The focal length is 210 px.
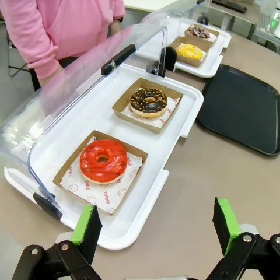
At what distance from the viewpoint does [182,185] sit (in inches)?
16.24

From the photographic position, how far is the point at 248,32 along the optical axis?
5.137ft

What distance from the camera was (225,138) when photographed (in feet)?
1.621

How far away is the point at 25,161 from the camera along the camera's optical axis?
0.238m

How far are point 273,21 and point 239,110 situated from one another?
6.149 ft

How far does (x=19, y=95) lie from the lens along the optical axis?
1.701 m

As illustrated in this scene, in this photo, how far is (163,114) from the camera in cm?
51.7

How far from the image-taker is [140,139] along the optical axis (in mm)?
472

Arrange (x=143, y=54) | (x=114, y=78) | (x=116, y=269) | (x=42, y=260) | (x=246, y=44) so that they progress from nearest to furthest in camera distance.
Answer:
(x=42, y=260) < (x=116, y=269) < (x=143, y=54) < (x=114, y=78) < (x=246, y=44)

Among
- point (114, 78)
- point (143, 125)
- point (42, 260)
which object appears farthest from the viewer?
point (114, 78)

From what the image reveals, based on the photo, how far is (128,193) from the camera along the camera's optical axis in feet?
1.279

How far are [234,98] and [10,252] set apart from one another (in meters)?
0.694

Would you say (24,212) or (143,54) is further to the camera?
(143,54)

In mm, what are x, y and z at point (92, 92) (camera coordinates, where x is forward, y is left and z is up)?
(568, 133, 133)

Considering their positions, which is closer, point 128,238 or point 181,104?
point 128,238

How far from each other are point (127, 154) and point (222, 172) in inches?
8.33

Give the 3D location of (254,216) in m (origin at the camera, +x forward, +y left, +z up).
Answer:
(0.371, -0.235, -0.156)

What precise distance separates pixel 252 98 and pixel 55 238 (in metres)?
0.661

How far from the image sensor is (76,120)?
1.640 ft

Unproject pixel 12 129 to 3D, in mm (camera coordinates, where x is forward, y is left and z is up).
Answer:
(263, 183, 17)

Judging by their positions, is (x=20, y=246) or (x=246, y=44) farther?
(x=246, y=44)

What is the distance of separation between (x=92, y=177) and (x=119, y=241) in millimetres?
128

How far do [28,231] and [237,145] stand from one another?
1.662ft
